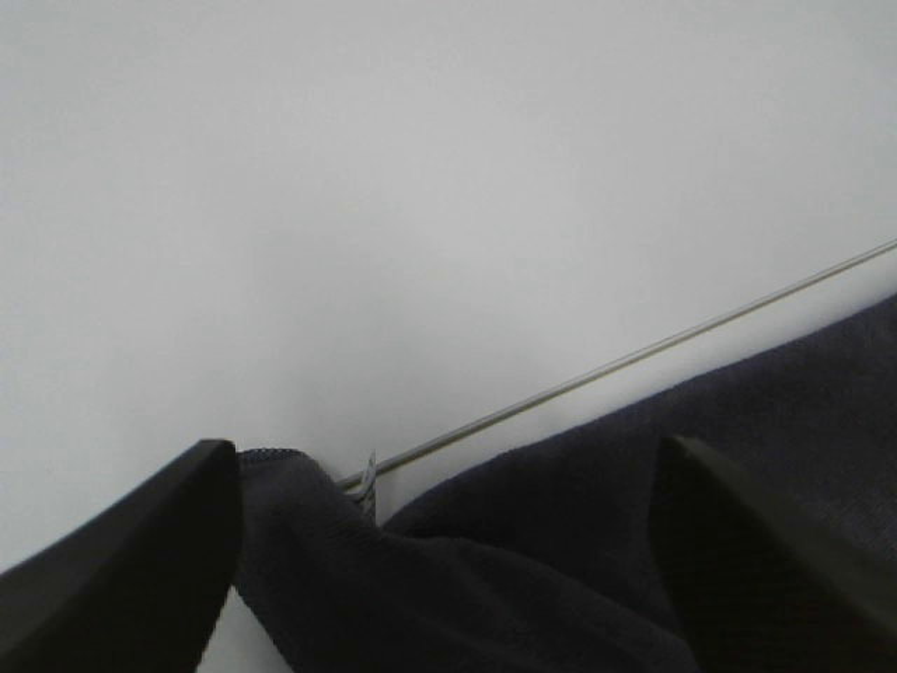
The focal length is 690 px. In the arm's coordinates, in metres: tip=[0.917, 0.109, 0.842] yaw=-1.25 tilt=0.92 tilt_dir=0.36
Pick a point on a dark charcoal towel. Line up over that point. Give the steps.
Dark charcoal towel: pixel (519, 567)
Where the gripper would land: (451, 596)
Offset right in the image: about 0.021 m
Offset up in the image: about 0.009 m
Image right, in the arm's axes = (cos(yaw), sin(yaw)) = (cos(-1.25), sin(-1.25)) = (0.315, -0.949)
Image up, in the arm's axes = (-sin(yaw), cos(yaw)) = (0.949, 0.315)
Move = offset right * image right + offset up * image up = 0.021 * (0.315, -0.949) + 0.009 * (0.949, 0.315) = (0.015, -0.017) m
Target = tip + move = (0.917, 0.109) + (0.015, -0.017) = (0.932, 0.092) m
Length of the move = sqrt(0.015^2 + (-0.017)^2) = 0.023 m
Lined up to begin with (within 0.02 m)? 0.023 >= 0.02, so no
